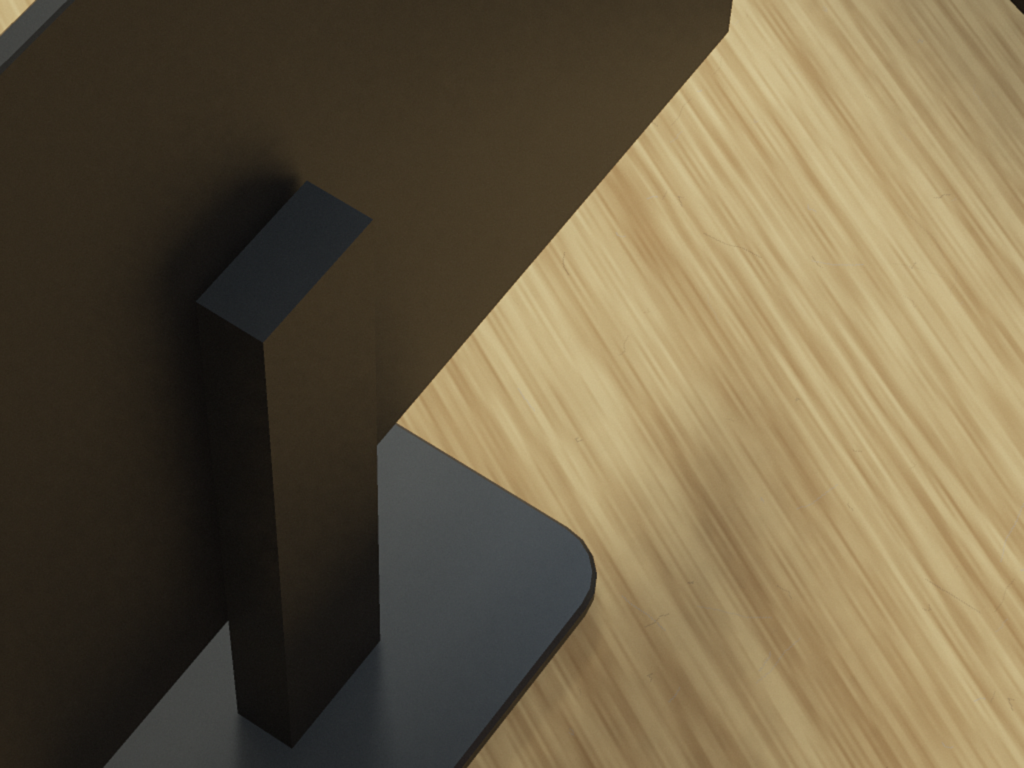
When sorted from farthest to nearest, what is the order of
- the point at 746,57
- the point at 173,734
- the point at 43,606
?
the point at 746,57 > the point at 173,734 > the point at 43,606

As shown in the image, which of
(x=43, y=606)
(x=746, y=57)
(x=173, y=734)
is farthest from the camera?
(x=746, y=57)

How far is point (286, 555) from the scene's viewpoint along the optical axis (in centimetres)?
104.3

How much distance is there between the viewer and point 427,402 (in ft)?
4.11

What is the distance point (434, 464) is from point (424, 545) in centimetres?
3.6

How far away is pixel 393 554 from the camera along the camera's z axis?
47.34 inches

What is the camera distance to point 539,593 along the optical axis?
1.20 meters

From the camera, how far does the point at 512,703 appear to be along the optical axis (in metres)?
1.17

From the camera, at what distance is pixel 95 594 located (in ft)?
3.25

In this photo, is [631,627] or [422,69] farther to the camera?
[631,627]

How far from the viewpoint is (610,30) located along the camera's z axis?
44.70 inches

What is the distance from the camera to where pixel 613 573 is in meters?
1.21

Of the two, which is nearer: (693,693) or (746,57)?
(693,693)

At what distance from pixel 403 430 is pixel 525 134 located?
0.543 feet

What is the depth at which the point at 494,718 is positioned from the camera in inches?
45.93

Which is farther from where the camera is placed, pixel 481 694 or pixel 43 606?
pixel 481 694

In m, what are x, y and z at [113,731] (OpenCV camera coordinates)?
(-0.135, 0.117, 1.067)

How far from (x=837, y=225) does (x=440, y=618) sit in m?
0.25

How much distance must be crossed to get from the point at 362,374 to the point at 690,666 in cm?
23.6

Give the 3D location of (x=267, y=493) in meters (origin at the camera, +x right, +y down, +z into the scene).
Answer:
(-0.078, 0.035, 1.006)

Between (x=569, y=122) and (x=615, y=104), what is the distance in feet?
0.13

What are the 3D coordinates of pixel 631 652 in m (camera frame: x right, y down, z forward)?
(0.045, 0.101, 1.194)

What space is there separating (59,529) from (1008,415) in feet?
1.50
